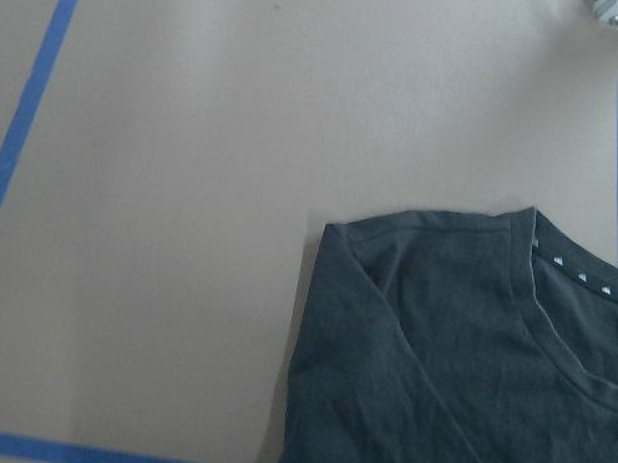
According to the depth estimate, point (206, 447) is 30.0 centimeters from the camera.
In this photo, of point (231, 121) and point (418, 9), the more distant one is point (418, 9).
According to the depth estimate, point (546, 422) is 34.9 centimeters from the camera.
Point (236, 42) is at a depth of 37.0 centimeters.
